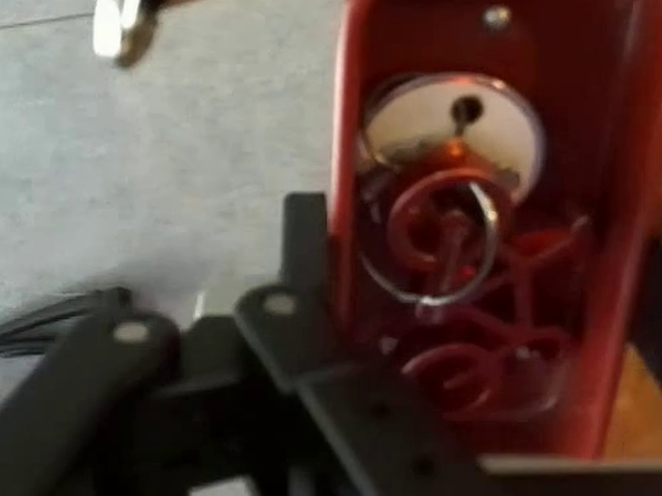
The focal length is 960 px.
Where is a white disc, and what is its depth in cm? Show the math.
Pixel: (411, 122)
Endpoints: (368, 111), (544, 147)
Span in pixels = √((544 - 368)² + (147 - 111)²) = 180 px
Actual span ≈ 2.8 cm
Distance = focal length × actual span / span in pixels = 960 × 2.8 / 180 = 14.9 cm
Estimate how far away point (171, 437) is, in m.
0.115
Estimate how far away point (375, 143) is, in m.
0.147
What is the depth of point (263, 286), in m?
0.127
